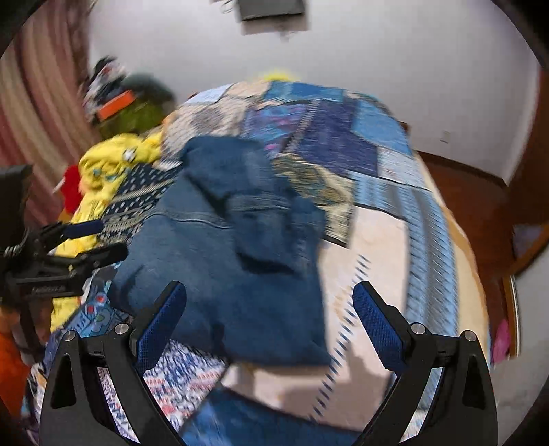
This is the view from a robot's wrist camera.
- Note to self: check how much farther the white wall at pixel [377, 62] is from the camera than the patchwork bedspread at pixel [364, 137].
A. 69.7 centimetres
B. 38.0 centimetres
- B.
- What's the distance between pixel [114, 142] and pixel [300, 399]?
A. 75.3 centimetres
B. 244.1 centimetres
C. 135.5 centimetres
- A.
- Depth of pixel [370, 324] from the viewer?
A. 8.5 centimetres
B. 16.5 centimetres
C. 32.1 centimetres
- A.
